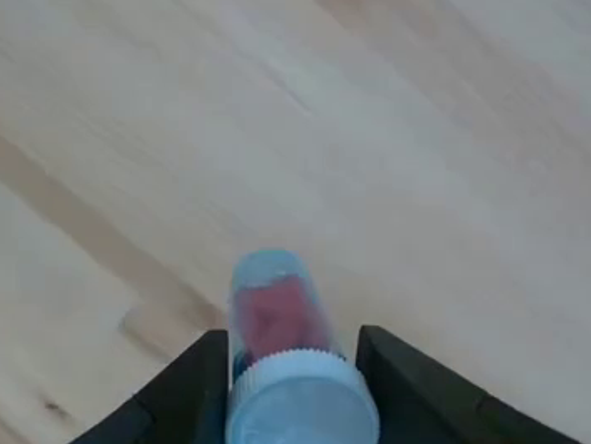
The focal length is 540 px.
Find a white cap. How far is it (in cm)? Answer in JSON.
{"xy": [304, 421], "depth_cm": 8.5}
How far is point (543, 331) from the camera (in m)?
0.19
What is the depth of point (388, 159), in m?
0.20
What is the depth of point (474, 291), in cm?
19.6
